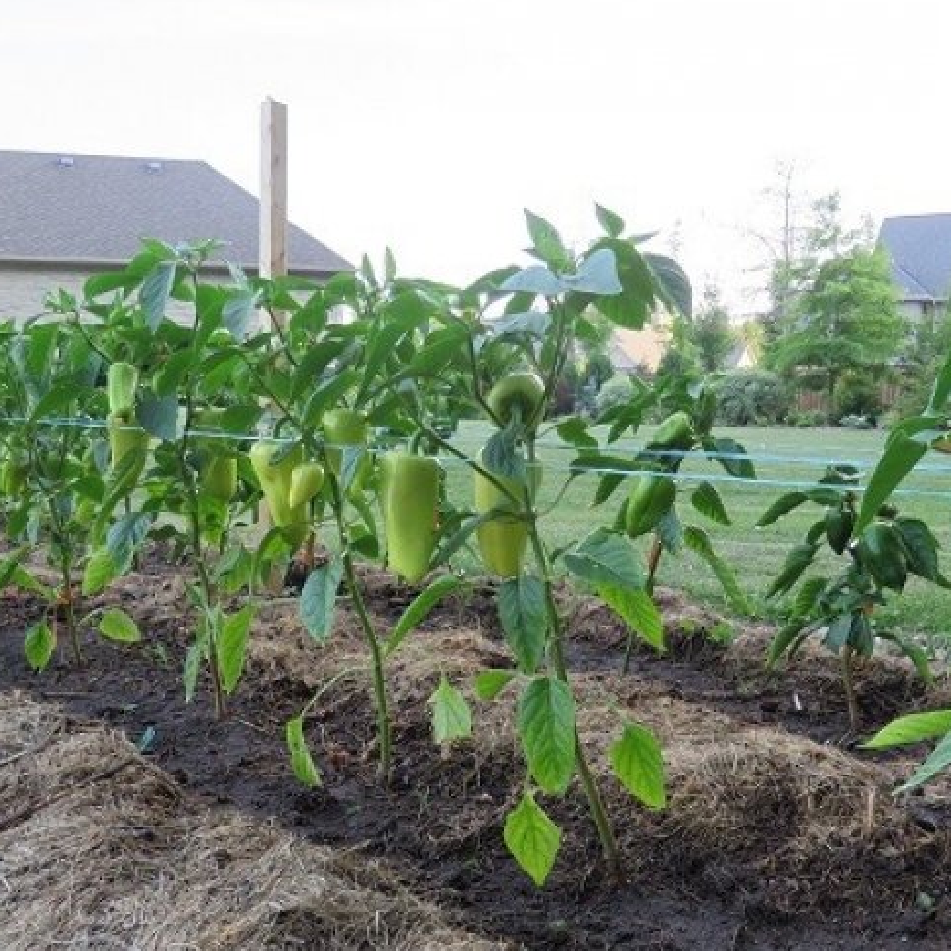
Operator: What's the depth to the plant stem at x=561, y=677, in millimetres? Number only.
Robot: 1017
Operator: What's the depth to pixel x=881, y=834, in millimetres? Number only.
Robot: 1135
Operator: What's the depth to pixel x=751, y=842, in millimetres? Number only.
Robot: 1151
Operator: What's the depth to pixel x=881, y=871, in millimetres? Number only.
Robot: 1112
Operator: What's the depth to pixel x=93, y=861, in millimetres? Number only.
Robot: 1166
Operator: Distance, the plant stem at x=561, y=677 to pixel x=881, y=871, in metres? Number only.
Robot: 0.339
